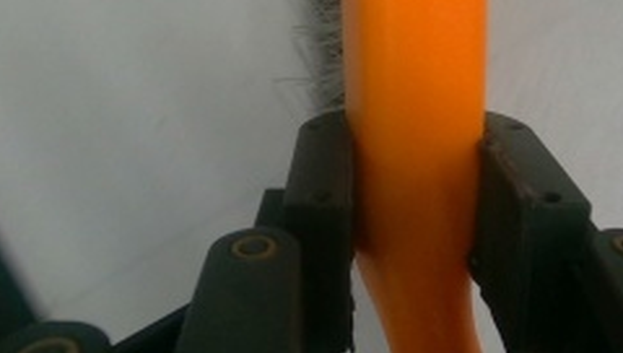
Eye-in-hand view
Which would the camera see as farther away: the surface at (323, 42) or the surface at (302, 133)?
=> In terms of distance to the camera, between the surface at (323, 42) and the surface at (302, 133) the larger belongs to the surface at (323, 42).
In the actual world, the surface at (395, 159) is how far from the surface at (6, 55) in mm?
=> The straight-line distance between the surface at (395, 159) and the surface at (6, 55) is 139 mm.
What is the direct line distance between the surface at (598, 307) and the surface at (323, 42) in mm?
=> The straight-line distance between the surface at (598, 307) and the surface at (323, 42) is 114 mm.
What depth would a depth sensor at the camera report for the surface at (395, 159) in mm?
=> The distance between the camera and the surface at (395, 159) comes out to 90 mm.
